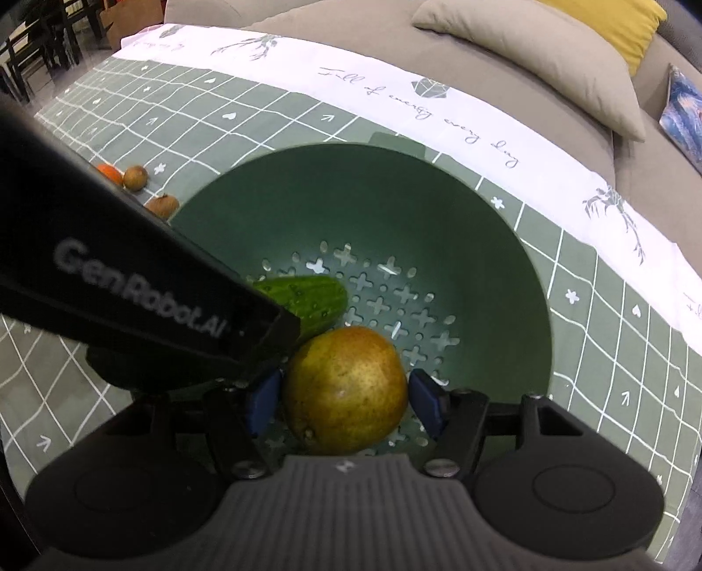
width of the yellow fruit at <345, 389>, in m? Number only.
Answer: 0.050
